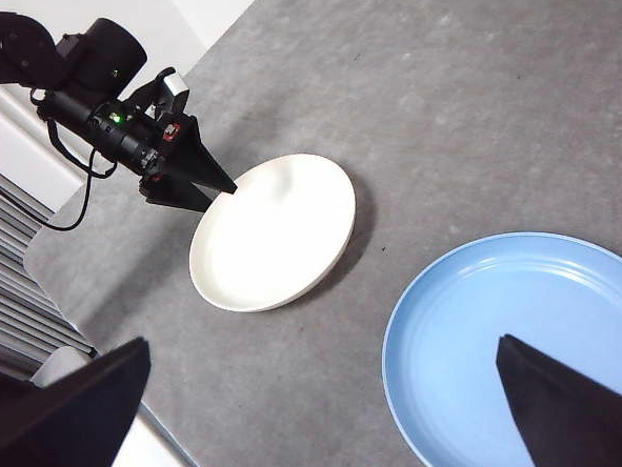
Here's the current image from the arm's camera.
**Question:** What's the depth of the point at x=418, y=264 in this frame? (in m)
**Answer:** Roughly 0.427 metres

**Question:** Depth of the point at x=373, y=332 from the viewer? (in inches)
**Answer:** Roughly 16.1 inches

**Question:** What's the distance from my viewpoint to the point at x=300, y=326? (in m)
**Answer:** Roughly 0.448 metres

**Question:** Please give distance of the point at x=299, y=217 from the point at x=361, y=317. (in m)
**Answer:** Roughly 0.148 metres

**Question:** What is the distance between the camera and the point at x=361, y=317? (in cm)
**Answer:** Roughly 42.3 centimetres

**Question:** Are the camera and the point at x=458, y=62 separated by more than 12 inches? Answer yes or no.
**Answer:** Yes

